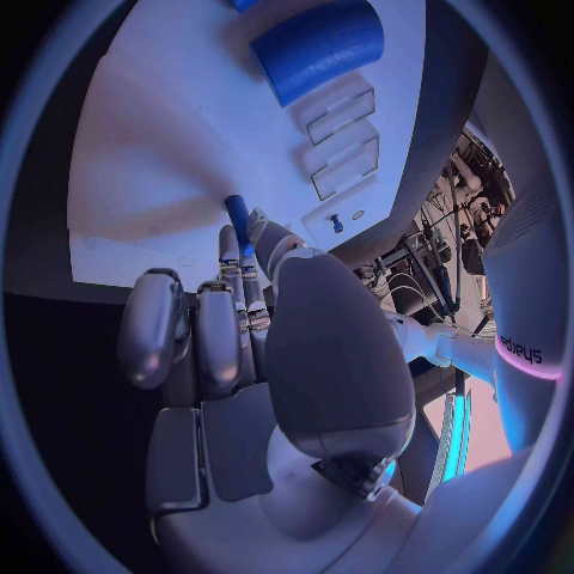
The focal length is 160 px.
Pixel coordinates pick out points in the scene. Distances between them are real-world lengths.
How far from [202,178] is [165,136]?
0.135 feet

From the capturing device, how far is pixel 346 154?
0.376 ft

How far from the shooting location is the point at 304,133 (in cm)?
10.4

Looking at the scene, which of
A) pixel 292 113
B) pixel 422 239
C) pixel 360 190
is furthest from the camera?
pixel 422 239

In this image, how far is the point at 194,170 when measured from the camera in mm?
98

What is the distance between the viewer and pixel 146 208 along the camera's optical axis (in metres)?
0.100

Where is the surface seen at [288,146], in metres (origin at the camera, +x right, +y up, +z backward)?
(0.005, 0.091, -0.111)

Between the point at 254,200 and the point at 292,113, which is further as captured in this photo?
the point at 254,200

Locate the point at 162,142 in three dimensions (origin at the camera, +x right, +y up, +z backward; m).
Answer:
(-0.078, 0.074, -0.070)

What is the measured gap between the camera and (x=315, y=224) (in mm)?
219

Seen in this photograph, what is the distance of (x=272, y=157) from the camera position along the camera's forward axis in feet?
0.379

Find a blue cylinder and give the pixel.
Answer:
[316, 49]

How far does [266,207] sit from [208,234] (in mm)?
68

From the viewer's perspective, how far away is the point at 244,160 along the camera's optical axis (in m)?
0.110

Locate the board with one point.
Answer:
(156, 144)

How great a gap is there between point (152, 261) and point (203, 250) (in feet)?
0.216

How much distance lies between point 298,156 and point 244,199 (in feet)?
0.195

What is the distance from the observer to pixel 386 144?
5.01 inches

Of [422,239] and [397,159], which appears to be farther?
[422,239]
